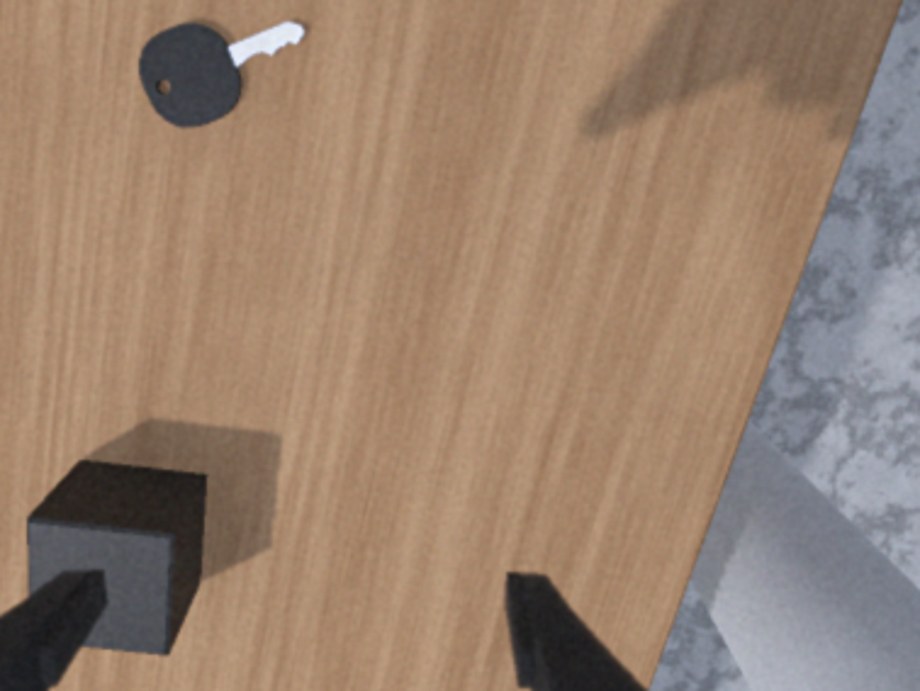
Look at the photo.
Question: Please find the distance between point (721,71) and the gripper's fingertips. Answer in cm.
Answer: about 19.0 centimeters

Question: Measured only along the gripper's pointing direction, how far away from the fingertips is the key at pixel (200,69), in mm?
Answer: about 139 millimeters

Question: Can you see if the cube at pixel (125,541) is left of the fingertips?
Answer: yes

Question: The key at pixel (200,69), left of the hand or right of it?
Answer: left

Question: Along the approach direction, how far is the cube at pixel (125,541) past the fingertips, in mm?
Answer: about 102 millimeters

